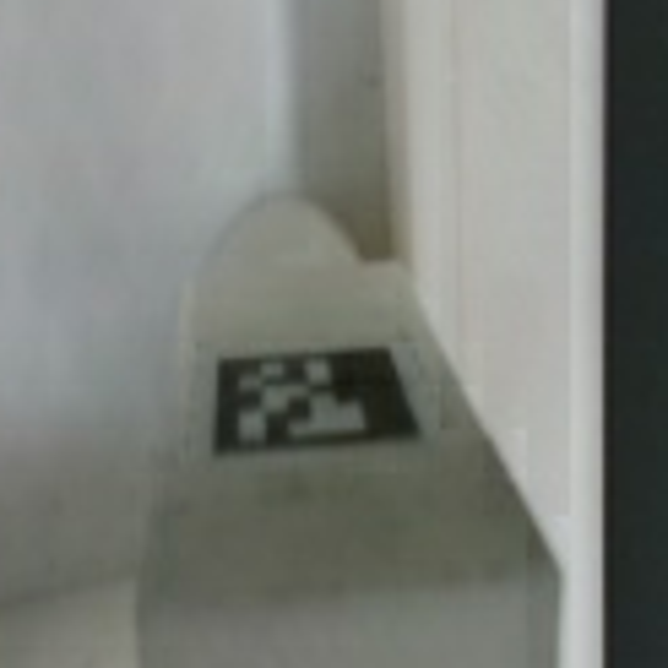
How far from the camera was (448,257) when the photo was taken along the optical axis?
126 mm

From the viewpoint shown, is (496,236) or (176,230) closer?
(496,236)

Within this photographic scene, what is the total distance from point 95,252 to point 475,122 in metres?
0.066

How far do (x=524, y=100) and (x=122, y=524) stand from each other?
8.2 cm

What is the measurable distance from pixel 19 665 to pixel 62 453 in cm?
2.2

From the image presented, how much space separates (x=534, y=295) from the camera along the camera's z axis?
0.128m

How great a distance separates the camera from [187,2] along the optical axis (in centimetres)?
14.3

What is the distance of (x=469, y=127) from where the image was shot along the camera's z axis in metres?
0.124

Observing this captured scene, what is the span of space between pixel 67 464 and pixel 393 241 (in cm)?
6.3

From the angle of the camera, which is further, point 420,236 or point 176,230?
point 176,230

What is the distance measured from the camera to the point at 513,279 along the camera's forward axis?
0.419 feet

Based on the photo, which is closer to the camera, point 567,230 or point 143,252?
point 567,230

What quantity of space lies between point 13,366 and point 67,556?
0.022m

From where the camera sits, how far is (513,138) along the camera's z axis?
124mm

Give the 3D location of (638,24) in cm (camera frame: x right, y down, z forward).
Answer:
(5.2, -3.0, 15.4)

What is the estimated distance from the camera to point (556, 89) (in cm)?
12.4

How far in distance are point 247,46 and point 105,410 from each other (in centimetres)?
4.4

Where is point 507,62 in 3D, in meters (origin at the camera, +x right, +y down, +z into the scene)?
(0.024, -0.021, 0.123)

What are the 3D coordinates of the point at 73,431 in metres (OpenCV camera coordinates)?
(-0.047, 0.010, 0.152)

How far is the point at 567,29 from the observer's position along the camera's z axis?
123mm

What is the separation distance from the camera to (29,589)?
0.508 ft
